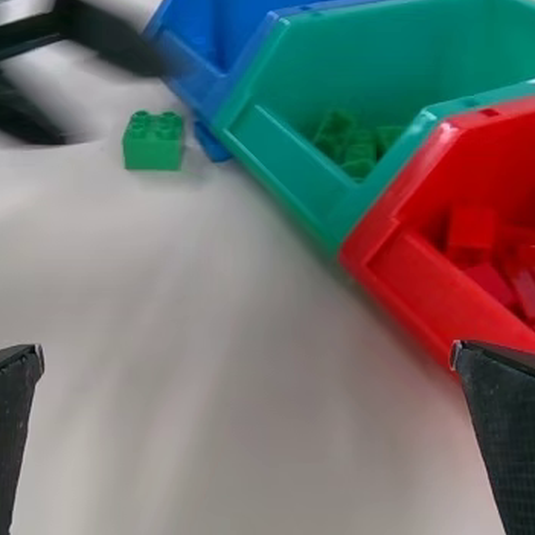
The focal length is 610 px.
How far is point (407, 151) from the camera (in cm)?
23.9
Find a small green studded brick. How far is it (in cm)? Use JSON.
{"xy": [154, 136], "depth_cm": 33.7}
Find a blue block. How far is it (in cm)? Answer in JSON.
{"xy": [218, 11], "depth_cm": 39.7}
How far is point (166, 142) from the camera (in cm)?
33.4
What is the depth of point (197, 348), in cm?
25.8
